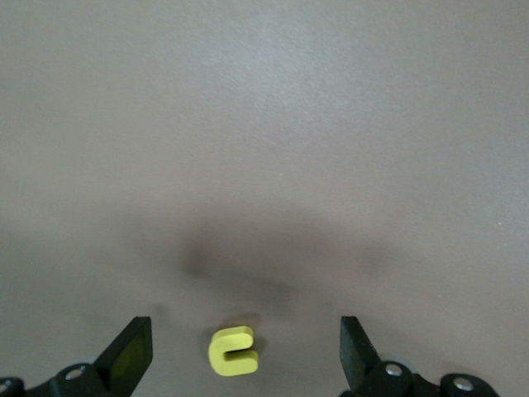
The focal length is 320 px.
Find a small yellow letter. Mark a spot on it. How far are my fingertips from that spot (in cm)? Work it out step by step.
Where the fingertips would meet: at (246, 323), depth ≈ 16.4 cm
Small yellow letter: at (228, 361), depth ≈ 16.8 cm
Ahead = object depth - fingertip depth = 16.8 - 16.4 = 0.4 cm
Right of the fingertips ≈ -1.0 cm
Down from the fingertips ≈ 2.2 cm
Straight-line distance = √(ahead² + right² + down²) = √(0.4² + (-1.0)² + 2.2²) = 2.4 cm
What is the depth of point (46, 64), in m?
0.152
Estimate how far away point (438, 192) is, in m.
0.161
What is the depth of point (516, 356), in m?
0.173
